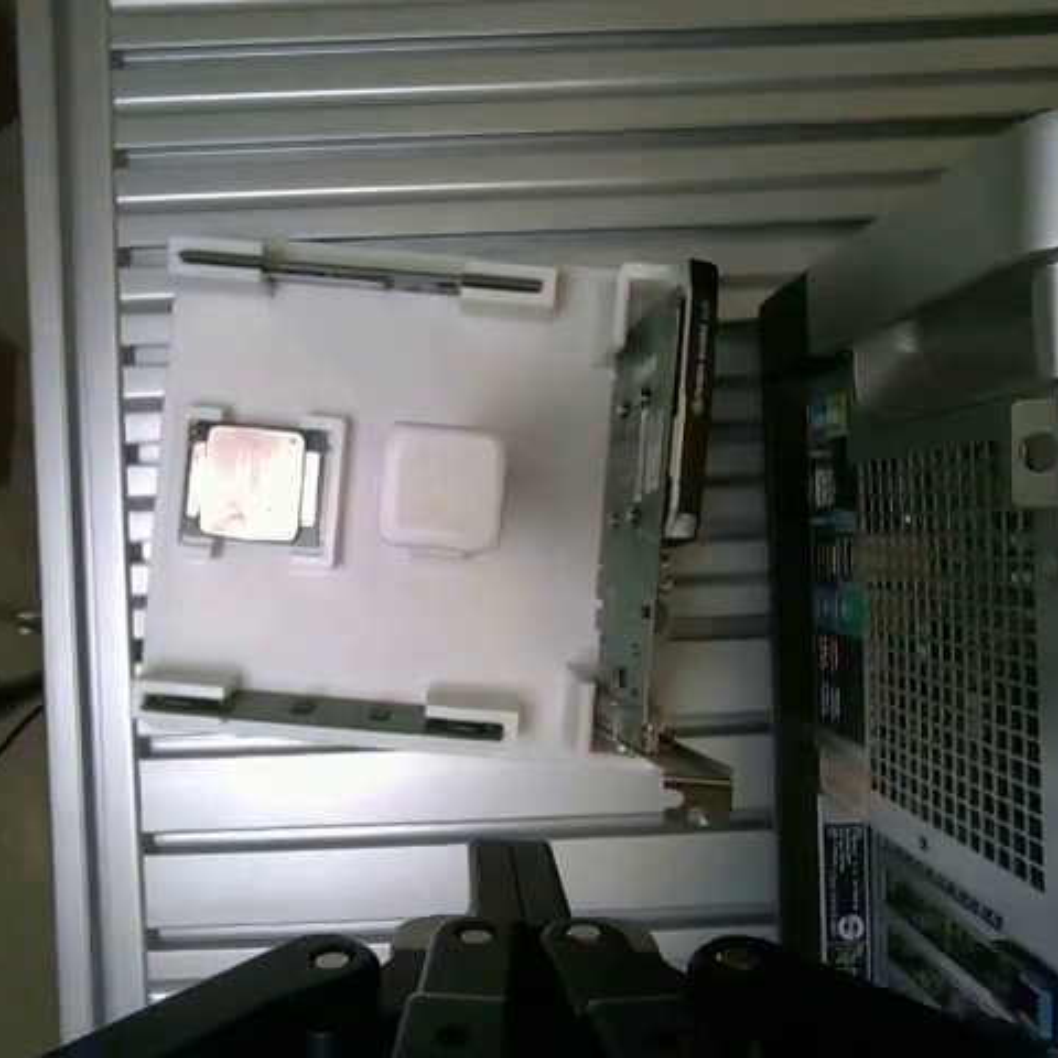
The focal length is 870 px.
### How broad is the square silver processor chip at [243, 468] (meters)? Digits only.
0.044

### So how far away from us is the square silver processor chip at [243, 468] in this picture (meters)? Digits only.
0.331

